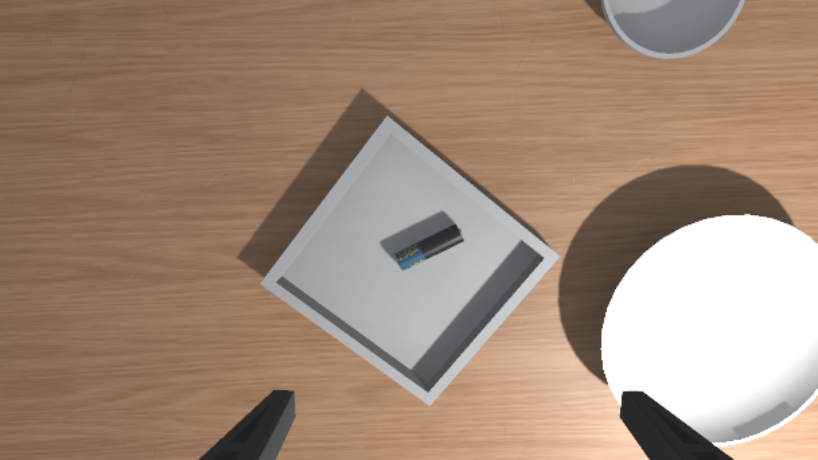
<question>How far is the battery in front of your fingers, counting only the gripper's forward direction?</question>
<answer>8.2 inches.</answer>
<question>fingertips—the bowl at (727,326) distance?</question>
<answer>Looks like 12.7 inches.</answer>
<question>whats the distance to the tray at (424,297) from the gripper fingers</question>
<answer>8.9 inches, roughly.</answer>
<question>Tell me which is closer to the gripper: the surface at (776,349) or the surface at (525,271).</question>
<answer>Closest is the surface at (525,271).</answer>
